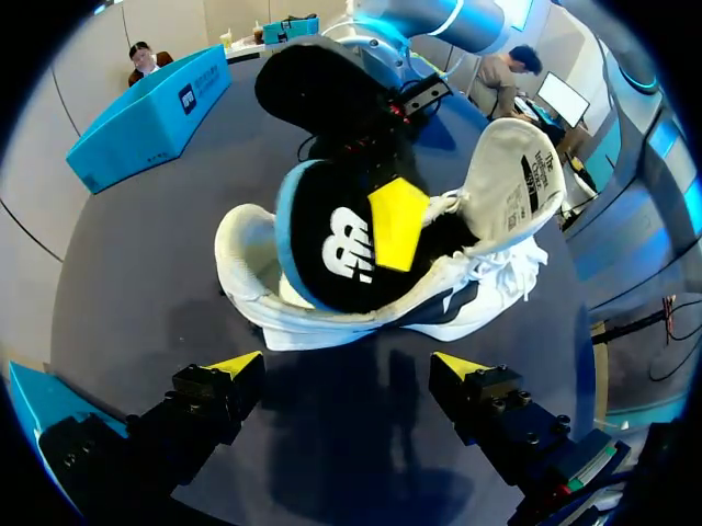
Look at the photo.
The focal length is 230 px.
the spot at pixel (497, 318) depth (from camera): 20.6 cm
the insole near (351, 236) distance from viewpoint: 9.9 cm
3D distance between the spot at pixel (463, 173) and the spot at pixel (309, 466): 39.9 cm
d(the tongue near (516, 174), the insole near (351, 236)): 9.4 cm
